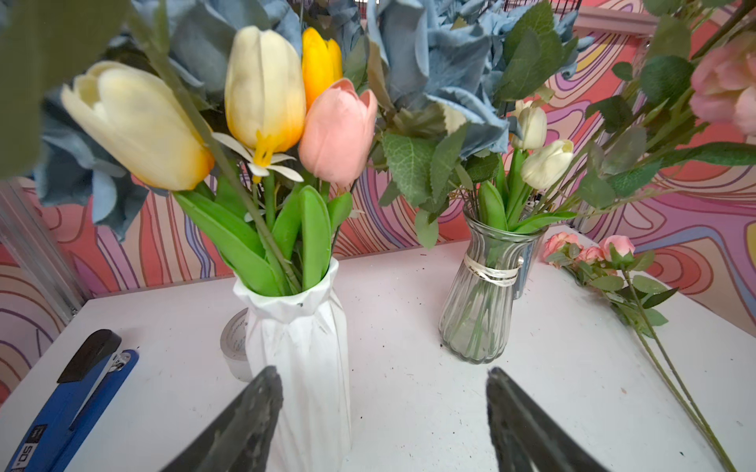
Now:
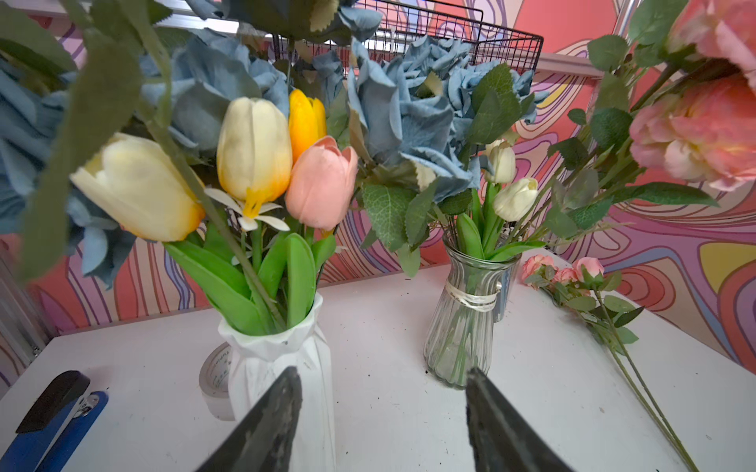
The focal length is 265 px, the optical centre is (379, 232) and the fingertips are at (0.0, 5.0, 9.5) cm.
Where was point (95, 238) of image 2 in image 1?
[102, 184]
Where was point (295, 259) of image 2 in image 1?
[310, 216]
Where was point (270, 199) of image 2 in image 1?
[282, 148]
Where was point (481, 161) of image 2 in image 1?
[510, 123]
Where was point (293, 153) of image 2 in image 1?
[307, 98]
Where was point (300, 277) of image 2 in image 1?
[315, 236]
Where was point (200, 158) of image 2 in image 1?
[208, 101]
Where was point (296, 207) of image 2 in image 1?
[310, 159]
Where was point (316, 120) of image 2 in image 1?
[331, 63]
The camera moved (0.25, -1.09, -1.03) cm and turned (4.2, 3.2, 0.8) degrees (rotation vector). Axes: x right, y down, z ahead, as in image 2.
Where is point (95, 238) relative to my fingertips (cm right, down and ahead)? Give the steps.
Same point in image 1: (102, 184)
Lens distortion: small, but non-square pixels can throw off triangulation
Depth ~ 11.3 cm
Right of the camera = (x - centre x) * depth / focal length = (95 - 379) * 11.3 / 265 = -12.1 cm
Down from the camera = (y - centre y) * depth / focal length = (238 - 232) * 11.3 / 265 = 0.3 cm
Offset = (right, down, depth) - fingertips = (-12.1, 0.3, 11.3) - (0.0, 5.0, 9.5) = (-12.1, -4.7, 1.8) cm
If I closed now, would that point be between the fingertips? no
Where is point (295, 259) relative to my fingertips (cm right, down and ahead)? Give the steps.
Same point in image 1: (310, 216)
Lens distortion: small, but non-square pixels can throw off triangulation
Depth ~ 14.0 cm
Right of the camera = (x - centre x) * depth / focal length = (295 - 379) * 14.0 / 265 = -4.4 cm
Down from the camera = (y - centre y) * depth / focal length = (259 - 232) * 14.0 / 265 = 1.4 cm
Offset = (right, down, depth) - fingertips = (-4.4, 1.4, 14.0) - (0.0, 5.0, 9.5) = (-4.4, -3.6, 4.5) cm
If I closed now, would that point be between the fingertips? no
